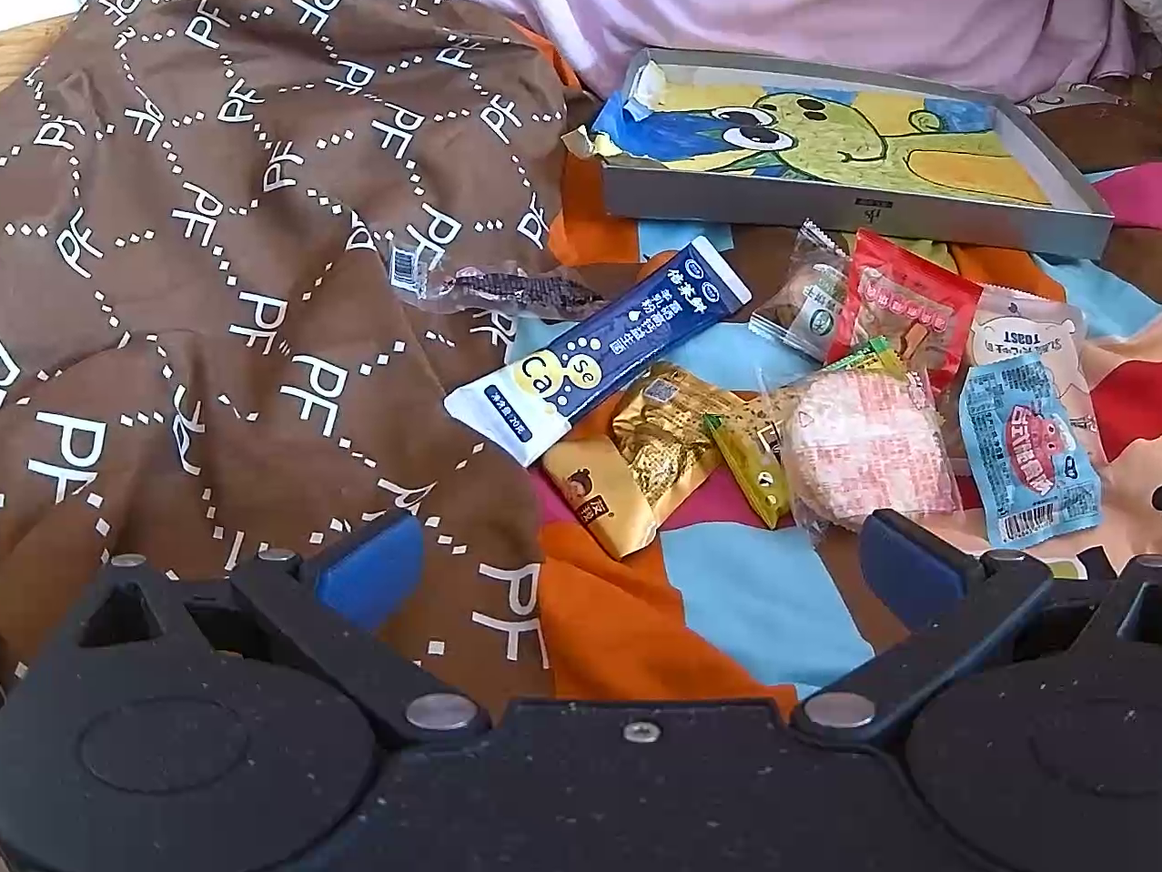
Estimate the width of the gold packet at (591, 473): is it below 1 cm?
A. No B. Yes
A
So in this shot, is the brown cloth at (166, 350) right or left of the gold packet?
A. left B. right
A
